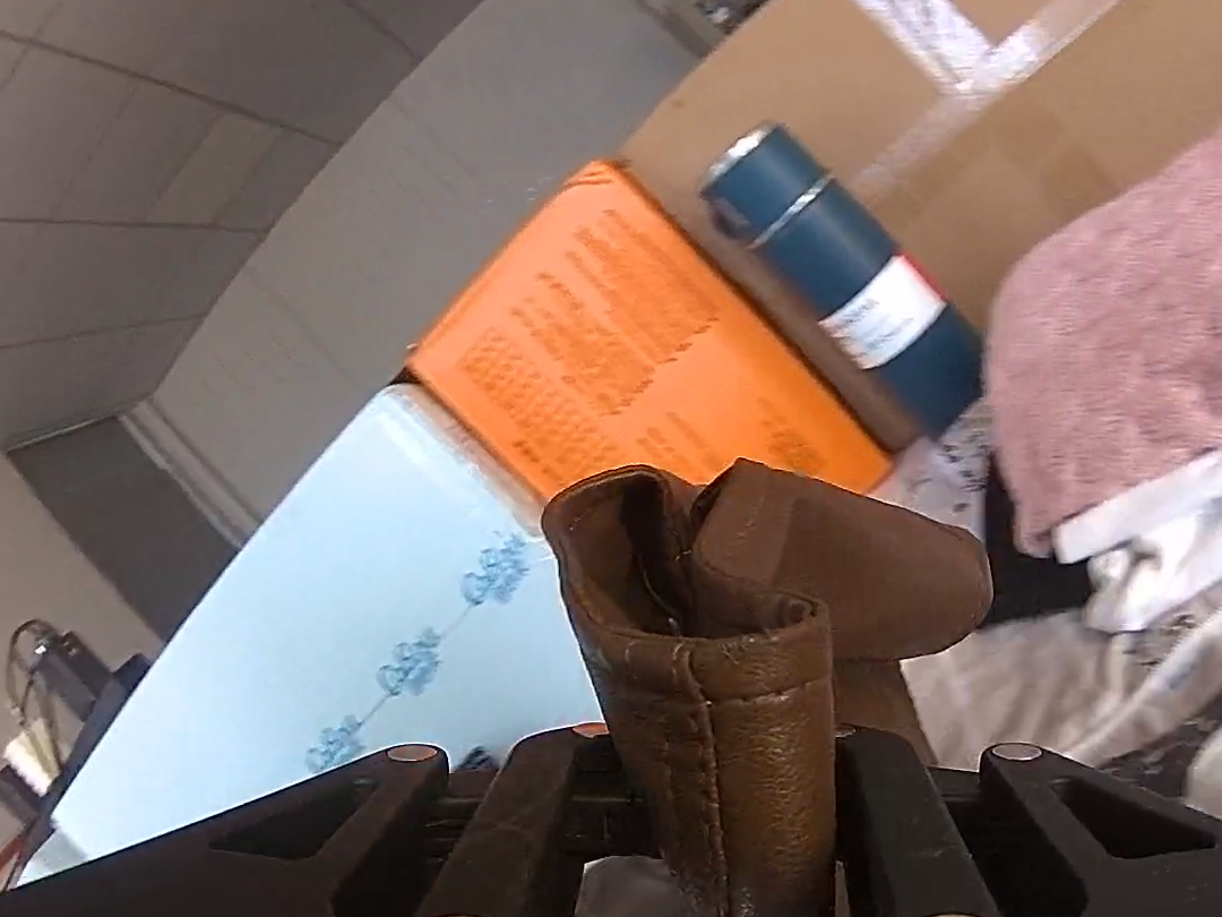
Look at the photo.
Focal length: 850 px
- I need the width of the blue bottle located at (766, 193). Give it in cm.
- around 5.9 cm
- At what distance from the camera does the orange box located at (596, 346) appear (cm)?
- around 54.6 cm
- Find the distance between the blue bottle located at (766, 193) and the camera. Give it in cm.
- around 43.3 cm
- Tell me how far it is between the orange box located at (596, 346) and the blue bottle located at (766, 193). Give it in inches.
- around 6.5 in
